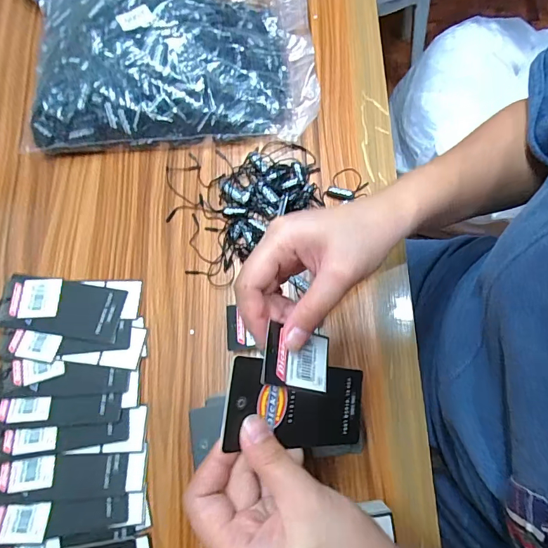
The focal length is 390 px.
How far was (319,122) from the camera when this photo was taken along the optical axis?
1.314ft

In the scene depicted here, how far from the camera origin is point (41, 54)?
0.40 meters

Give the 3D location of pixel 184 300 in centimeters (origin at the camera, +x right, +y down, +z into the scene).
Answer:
(-7.8, 2.4, 36.3)

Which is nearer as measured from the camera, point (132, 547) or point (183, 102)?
point (132, 547)

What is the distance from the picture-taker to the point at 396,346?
345 mm

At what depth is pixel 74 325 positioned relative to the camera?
36.4 centimetres

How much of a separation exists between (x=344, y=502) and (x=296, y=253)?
0.13 metres

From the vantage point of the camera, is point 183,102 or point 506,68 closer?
point 183,102

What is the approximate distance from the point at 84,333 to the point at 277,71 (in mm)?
313

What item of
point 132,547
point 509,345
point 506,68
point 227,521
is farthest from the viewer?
point 506,68

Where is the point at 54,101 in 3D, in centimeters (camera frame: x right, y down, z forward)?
(-20.1, -16.1, 38.9)

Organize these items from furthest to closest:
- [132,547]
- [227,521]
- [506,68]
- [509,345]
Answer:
[506,68] → [132,547] → [509,345] → [227,521]

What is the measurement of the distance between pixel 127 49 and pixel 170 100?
0.06m

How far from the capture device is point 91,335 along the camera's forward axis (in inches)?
14.14

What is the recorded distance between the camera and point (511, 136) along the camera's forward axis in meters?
0.29

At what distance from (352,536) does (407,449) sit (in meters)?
0.16

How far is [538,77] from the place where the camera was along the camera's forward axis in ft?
0.92

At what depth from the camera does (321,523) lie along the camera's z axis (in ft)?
0.60

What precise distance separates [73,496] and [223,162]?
1.038ft

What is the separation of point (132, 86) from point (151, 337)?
234mm

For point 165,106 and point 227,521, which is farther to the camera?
point 165,106

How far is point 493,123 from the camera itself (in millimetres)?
319

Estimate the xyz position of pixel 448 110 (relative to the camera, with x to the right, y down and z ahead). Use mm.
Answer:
(419, -391, 891)
